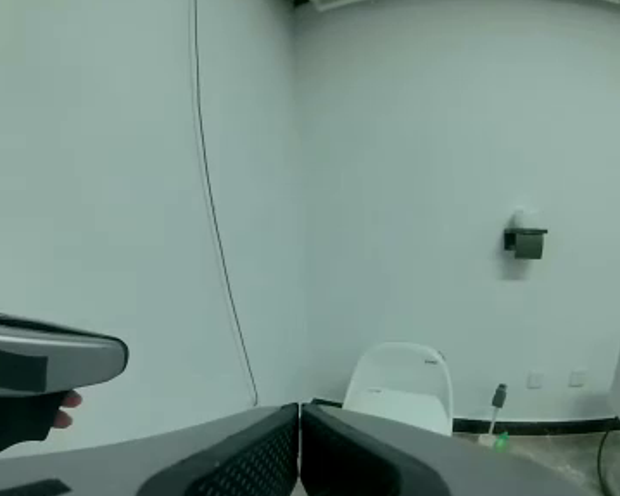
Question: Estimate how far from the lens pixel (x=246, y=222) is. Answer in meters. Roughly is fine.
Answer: 0.99

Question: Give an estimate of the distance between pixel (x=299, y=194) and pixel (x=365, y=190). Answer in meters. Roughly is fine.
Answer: 0.36

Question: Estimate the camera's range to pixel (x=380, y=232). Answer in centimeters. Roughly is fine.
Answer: 132

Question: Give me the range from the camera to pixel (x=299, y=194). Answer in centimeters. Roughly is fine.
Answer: 146

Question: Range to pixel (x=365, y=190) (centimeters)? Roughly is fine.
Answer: 135

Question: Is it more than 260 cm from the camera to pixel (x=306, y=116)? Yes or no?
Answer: no

